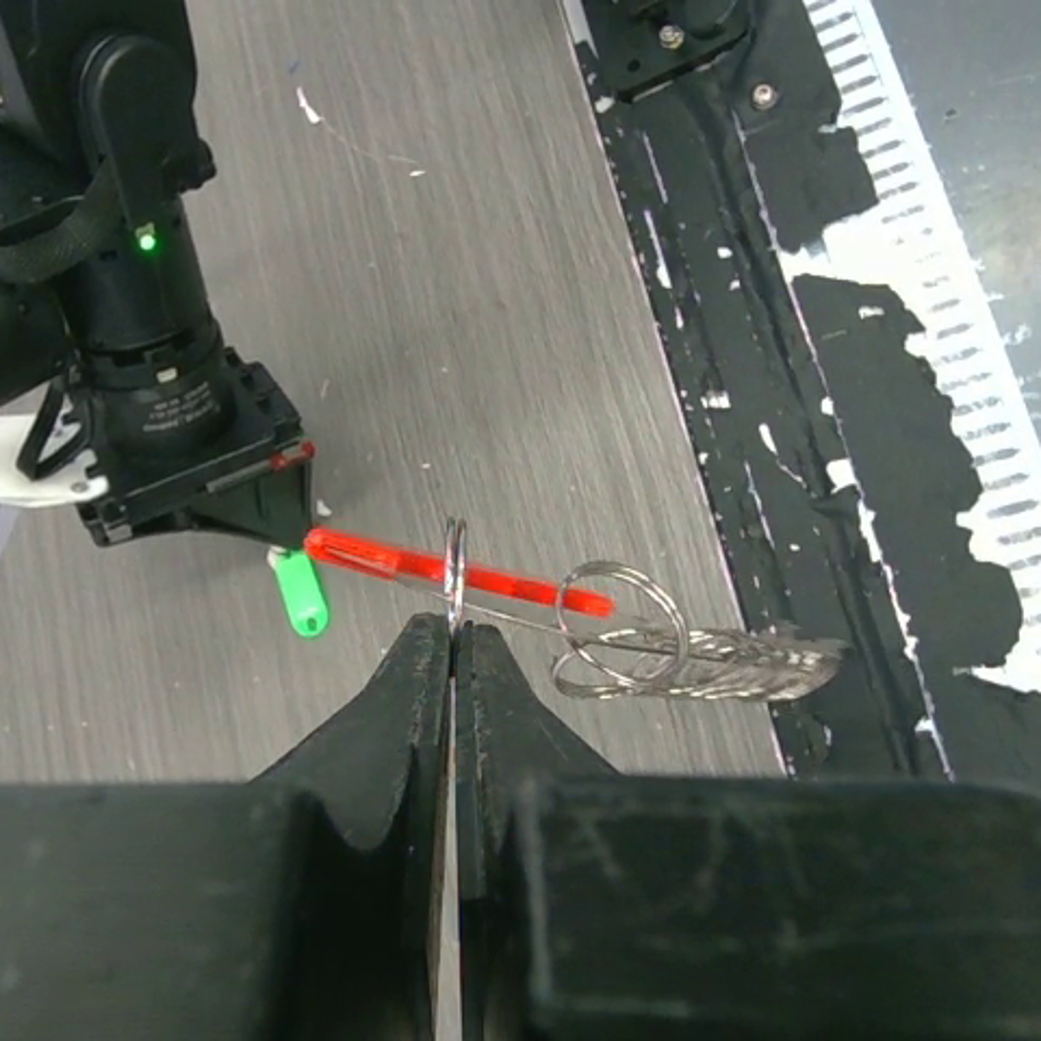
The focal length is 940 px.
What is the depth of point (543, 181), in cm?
46.6
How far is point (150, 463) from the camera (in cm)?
37.4
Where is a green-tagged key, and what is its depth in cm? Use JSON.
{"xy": [293, 569], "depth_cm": 49.0}
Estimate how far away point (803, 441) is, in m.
0.401
